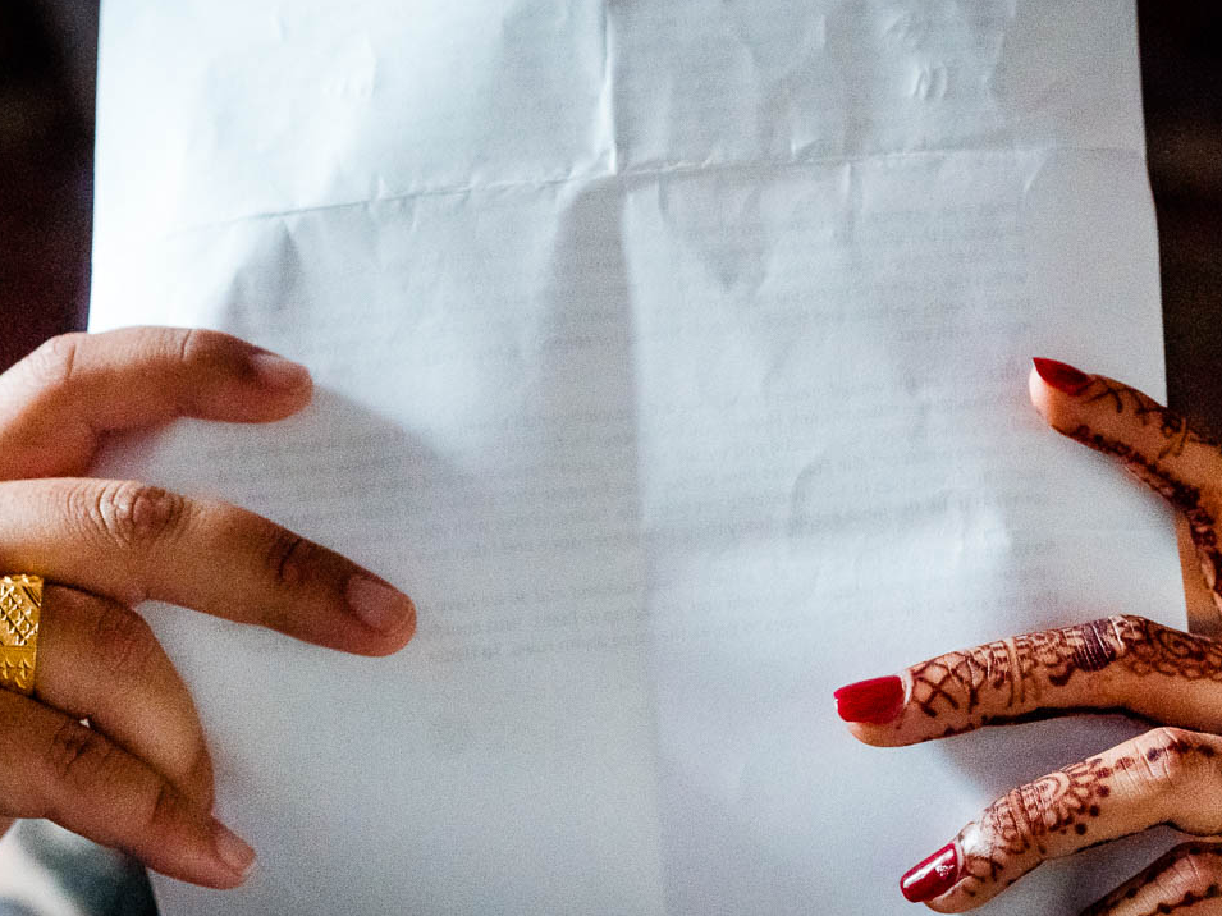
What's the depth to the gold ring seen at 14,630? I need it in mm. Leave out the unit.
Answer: 243
